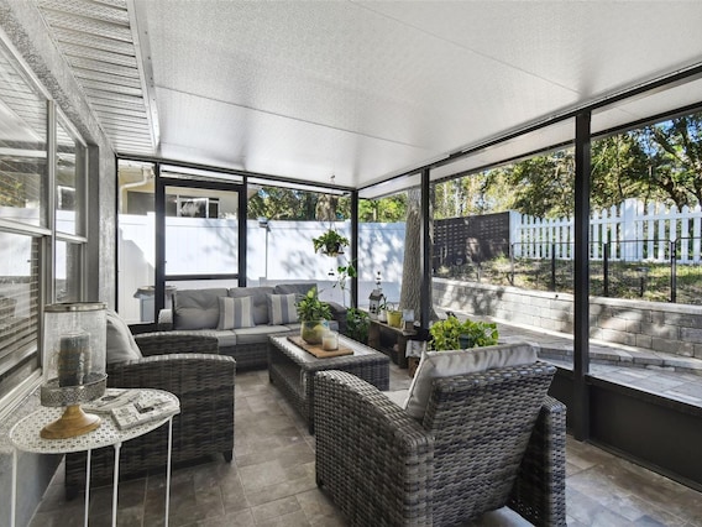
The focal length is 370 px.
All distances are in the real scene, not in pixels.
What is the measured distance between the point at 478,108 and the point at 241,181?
3.44 meters

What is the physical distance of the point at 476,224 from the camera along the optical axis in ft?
14.2

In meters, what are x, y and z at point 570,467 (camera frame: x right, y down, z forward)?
(1.43, 1.33, 2.49)

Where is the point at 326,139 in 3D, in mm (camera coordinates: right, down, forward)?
(-248, -1248, 3727)

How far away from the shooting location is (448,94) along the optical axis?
8.69ft

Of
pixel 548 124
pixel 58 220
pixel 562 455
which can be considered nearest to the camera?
pixel 562 455

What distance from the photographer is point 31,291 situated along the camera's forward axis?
2.03 meters

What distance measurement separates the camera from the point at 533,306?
3808mm

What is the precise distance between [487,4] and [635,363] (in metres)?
2.73

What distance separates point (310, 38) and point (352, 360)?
2.29m

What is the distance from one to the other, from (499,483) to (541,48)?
224 centimetres

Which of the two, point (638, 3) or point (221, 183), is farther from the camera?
point (221, 183)

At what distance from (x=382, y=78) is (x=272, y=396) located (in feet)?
9.49

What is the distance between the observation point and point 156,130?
11.4ft

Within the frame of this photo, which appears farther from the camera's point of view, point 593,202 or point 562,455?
point 593,202

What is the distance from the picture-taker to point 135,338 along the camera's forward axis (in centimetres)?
286

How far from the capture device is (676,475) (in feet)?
7.87

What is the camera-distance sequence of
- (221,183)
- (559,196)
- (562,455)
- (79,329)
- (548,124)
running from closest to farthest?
(79,329), (562,455), (548,124), (559,196), (221,183)

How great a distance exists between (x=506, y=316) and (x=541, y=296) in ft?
1.47

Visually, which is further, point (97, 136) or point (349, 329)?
point (349, 329)

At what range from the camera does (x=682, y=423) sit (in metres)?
2.41

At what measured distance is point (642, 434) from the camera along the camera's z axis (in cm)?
259

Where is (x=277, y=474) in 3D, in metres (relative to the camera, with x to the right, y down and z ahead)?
(-0.46, 1.31, 2.30)
